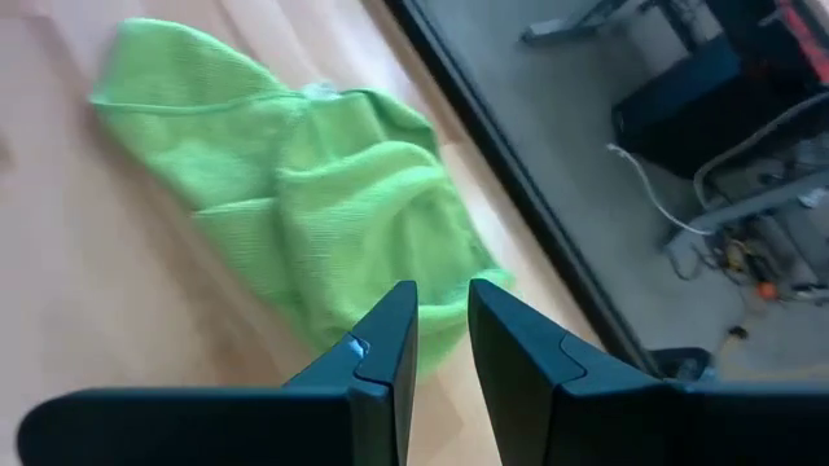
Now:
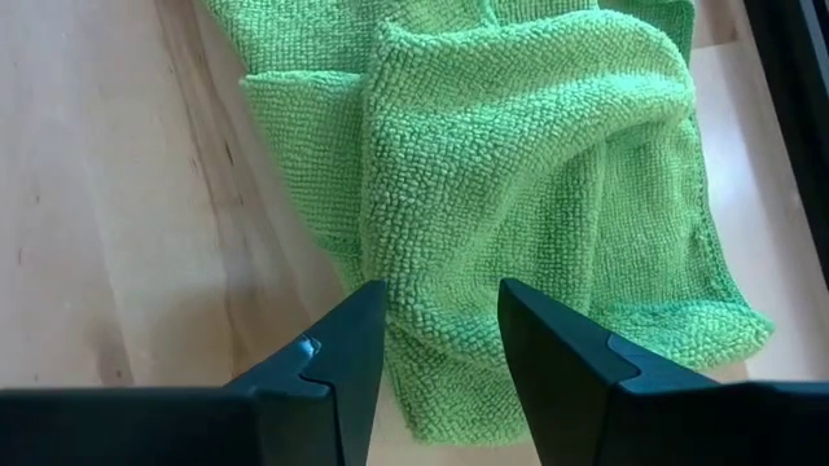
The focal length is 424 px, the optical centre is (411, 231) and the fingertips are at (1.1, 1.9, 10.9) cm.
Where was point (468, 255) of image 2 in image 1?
[360, 278]
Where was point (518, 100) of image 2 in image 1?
[361, 194]
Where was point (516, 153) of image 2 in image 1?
[368, 220]
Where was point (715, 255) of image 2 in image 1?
[486, 252]
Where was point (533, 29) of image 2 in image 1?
[357, 158]
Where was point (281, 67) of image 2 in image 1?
[219, 203]
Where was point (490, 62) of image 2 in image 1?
[342, 178]
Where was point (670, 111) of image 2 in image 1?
[436, 183]
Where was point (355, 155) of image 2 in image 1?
[279, 242]
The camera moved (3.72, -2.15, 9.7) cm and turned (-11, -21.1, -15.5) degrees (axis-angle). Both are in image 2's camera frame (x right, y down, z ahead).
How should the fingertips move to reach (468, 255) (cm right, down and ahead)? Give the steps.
In image 1: (360, 278)
Lens distortion: small
Corrected for the turn = (360, 278) rotated by (11, 21.1, 15.5) degrees = (517, 202)
Shift in y = 202 - 255 = -53 px
Pixels from centre = 202 - 231 = -29 px
Depth = (focal length · move down - pixels from centre · move ahead) / shift = (424 · (-2.15) - (-29) · 9.7) / (-53) = (-911.6 - (-281.3)) / (-53) = -630.3 / (-53) = 11.9 cm
Right of the camera = (x - centre x) · depth / focal length = (468 - 411) · 11.9 / 424 = 1.6 cm
Down from the camera = (y - centre y) · depth / focal length = (255 - 231) · 11.9 / 424 = 0.7 cm
Offset = (right, down, depth) - fingertips = (1.6, 0.7, 11.9) - (1.1, 1.9, 10.9) = (0.5, -1.2, 1.0) cm
Between the fingers? maybe
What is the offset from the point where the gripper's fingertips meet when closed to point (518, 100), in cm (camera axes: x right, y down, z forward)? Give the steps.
In image 1: (361, 194)
Lens distortion: small
Corrected for the turn = (361, 194) rotated by (11, 21.1, 15.5) degrees = (544, 116)
Shift in x = 544 - 518 = 26 px
Pixels from centre = 544 - 411 = 133 px
Depth = (focal length · move right - pixels from centre · move ahead) / shift = (424 · 3.72 - 133 · 9.7) / 26 = (1577.28 - 1290.1) / 26 = 287.18 / 26 = 11.0 cm
Right of the camera = (x - centre x) · depth / focal length = (518 - 411) · 11.0 / 424 = 2.8 cm
Down from the camera = (y - centre y) · depth / focal length = (100 - 231) · 11.0 / 424 = -3.4 cm
Offset = (right, down, depth) - fingertips = (2.8, -3.4, 11.0) - (1.1, 1.9, 10.9) = (1.7, -5.3, 0.1) cm
Between the fingers? no
